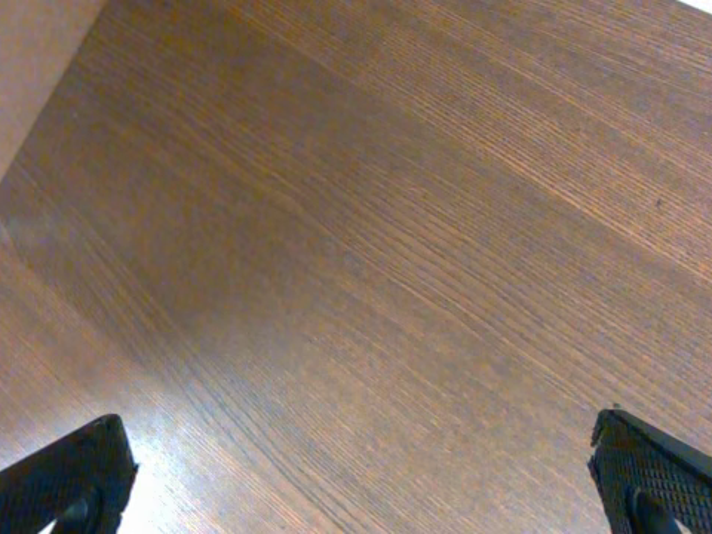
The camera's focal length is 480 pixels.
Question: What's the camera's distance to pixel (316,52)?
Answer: Approximately 38 centimetres.

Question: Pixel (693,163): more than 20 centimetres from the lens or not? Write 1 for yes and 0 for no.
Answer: 1

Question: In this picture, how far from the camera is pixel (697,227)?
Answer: 29 centimetres.

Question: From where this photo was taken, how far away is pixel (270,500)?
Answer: Pixel (270,500) sits about 35 centimetres away.

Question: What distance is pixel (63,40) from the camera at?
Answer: Roughly 44 centimetres from the viewpoint.

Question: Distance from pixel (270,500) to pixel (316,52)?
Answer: About 34 centimetres.

